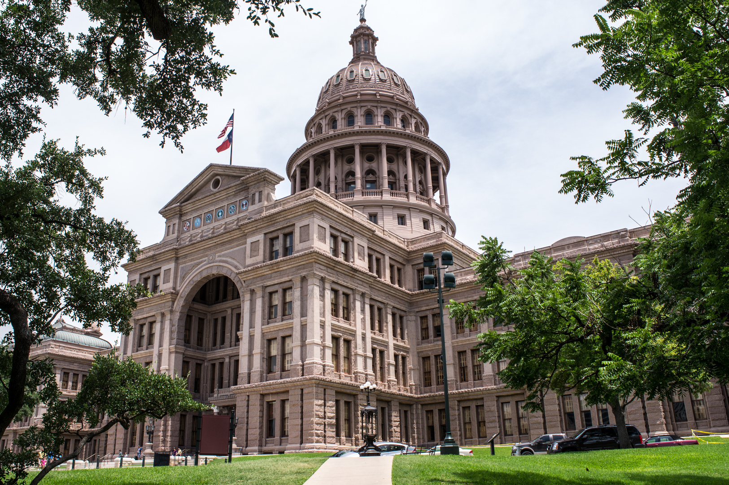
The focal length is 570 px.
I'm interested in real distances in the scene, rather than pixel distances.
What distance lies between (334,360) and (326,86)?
158 feet

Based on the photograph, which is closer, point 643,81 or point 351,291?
point 643,81

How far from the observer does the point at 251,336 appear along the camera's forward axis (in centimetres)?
4178

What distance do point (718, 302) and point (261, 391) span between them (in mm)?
33501

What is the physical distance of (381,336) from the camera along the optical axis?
45469mm

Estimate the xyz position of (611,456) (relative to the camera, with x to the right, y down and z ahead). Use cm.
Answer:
(865, 748, 2008)

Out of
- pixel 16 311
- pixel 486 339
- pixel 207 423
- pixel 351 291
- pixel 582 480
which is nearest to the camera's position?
pixel 16 311

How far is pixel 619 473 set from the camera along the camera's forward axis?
627 inches

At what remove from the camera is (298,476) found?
1619cm

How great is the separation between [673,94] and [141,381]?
17.4m

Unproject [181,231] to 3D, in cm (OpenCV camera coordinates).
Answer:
(-1642, -102, 5134)

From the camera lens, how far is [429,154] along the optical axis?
220 feet

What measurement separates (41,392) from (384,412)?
1182 inches

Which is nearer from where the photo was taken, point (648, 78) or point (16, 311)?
point (648, 78)

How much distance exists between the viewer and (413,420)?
150ft

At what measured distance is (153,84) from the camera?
1409 centimetres

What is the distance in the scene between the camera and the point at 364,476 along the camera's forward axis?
15227 mm

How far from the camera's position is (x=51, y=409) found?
1720cm

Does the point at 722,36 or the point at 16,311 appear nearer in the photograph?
the point at 722,36

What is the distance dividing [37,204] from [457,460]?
1513 centimetres

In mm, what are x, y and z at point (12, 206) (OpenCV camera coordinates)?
(-8420, -854, 13734)

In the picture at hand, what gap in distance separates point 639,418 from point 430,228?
1163 inches

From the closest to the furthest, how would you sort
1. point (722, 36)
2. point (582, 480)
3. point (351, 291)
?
point (722, 36) → point (582, 480) → point (351, 291)
